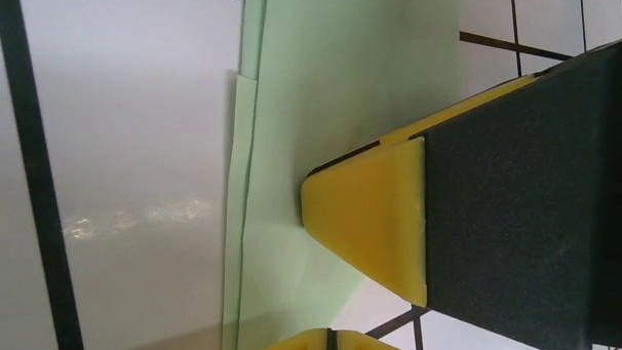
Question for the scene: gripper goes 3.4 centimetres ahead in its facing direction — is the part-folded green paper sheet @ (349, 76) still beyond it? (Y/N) Y
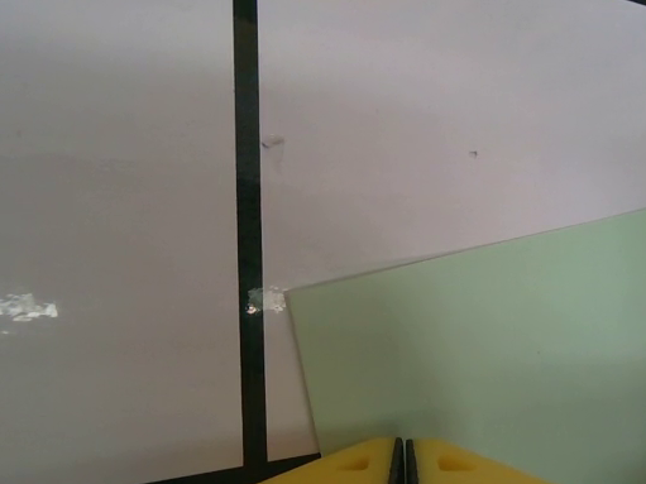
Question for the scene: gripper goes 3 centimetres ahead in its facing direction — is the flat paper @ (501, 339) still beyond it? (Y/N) N
